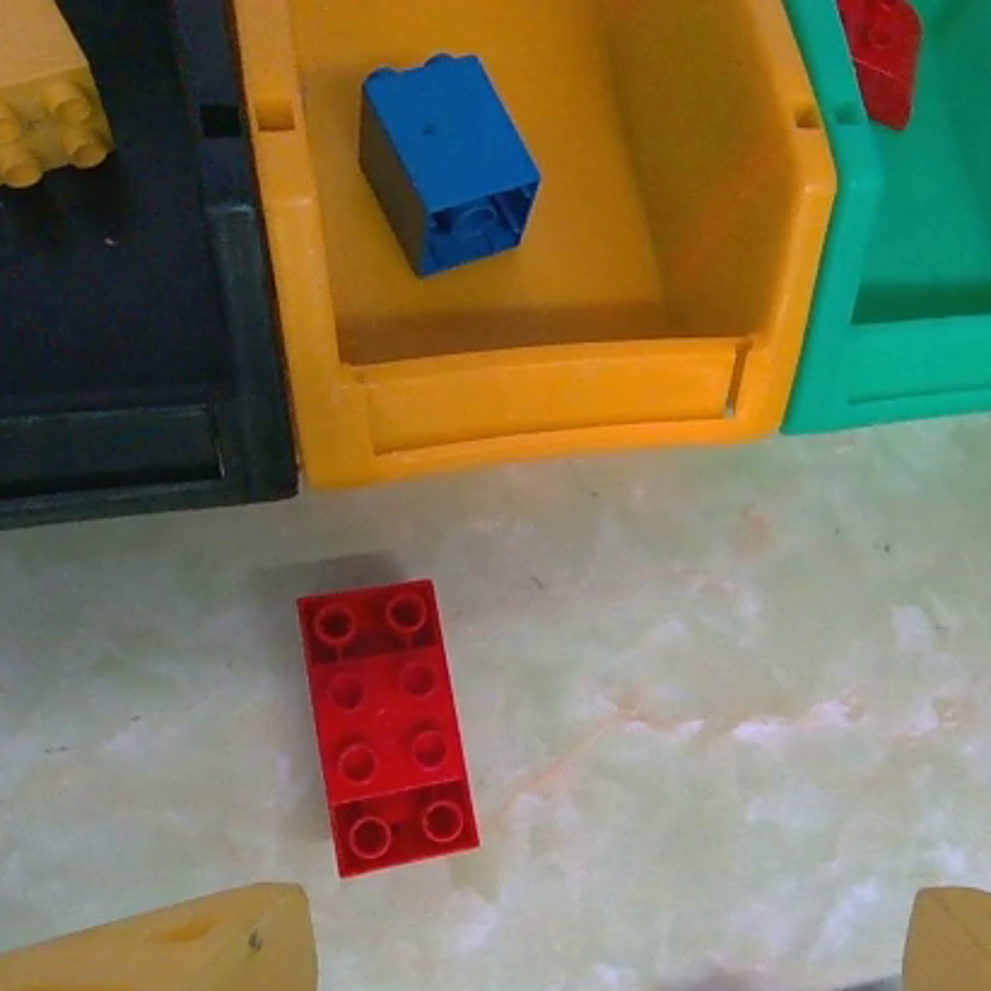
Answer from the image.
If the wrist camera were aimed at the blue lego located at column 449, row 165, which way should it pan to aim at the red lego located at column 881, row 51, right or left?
Right
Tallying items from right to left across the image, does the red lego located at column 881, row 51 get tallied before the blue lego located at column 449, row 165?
Yes
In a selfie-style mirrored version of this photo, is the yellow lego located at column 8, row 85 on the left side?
No
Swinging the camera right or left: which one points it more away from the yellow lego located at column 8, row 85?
Right
